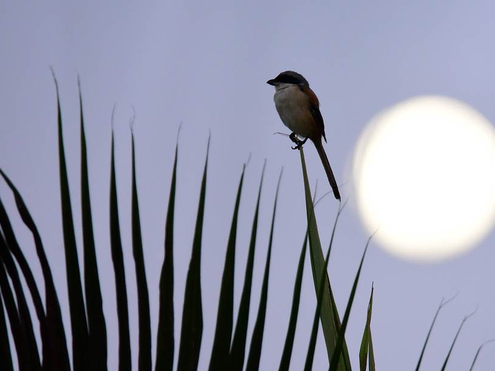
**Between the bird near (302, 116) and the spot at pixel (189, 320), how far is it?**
About 0.76 m apart.

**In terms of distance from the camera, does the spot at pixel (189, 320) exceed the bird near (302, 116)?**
no

